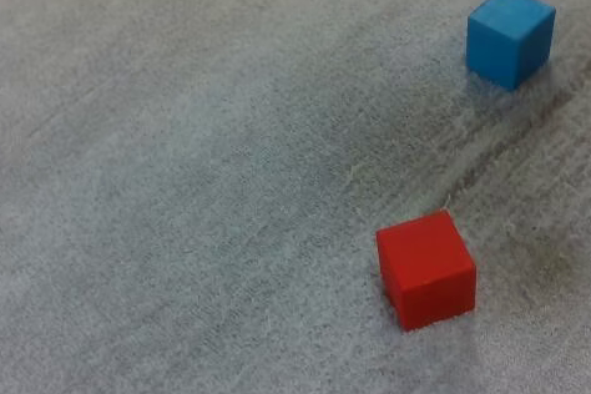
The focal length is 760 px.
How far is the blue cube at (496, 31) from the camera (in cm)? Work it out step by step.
Real size ≈ 5.6 cm
Endpoints: (468, 17), (548, 57)
Size in pixels = sqrt((548 - 468)^2 + (57 - 17)^2) = 89 px
Depth = focal length * real size / size in pixels = 760 * 5.6 / 89 = 47.8 cm
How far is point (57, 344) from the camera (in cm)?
37.8
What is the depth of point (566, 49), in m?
0.471
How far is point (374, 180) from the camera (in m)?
0.424
